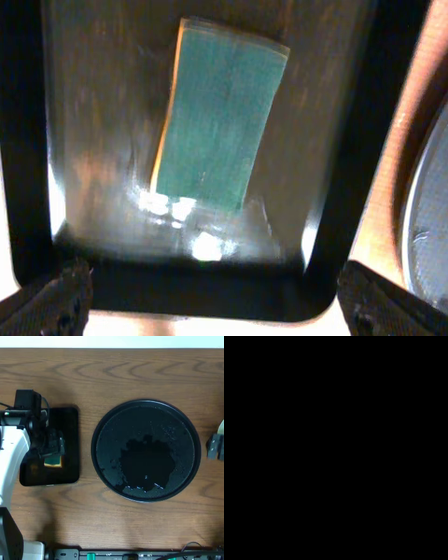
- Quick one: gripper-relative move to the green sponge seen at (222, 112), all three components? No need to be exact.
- Right: 0.00 m; up: 0.03 m; forward: 0.08 m.
